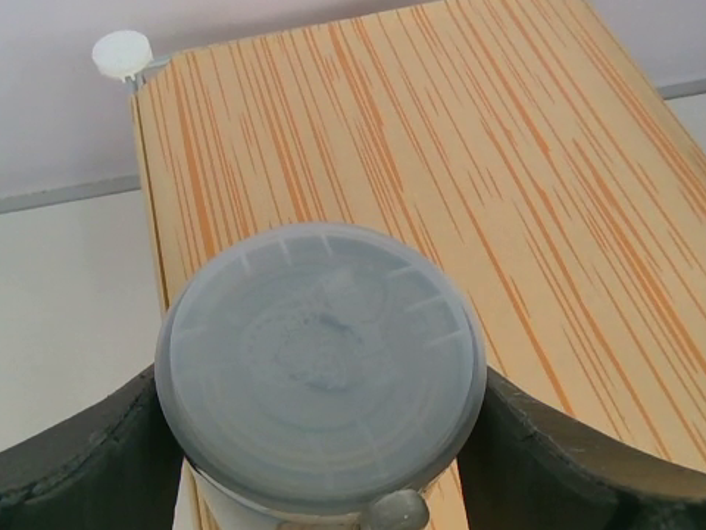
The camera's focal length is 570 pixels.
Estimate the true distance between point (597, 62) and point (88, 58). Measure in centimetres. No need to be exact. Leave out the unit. 46
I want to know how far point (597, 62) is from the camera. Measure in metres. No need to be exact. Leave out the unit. 0.36
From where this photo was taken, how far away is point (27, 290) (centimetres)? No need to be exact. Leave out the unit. 62
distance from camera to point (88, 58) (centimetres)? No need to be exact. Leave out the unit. 56
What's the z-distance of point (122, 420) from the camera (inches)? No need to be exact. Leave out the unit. 4
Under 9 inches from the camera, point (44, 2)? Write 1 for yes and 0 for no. 0
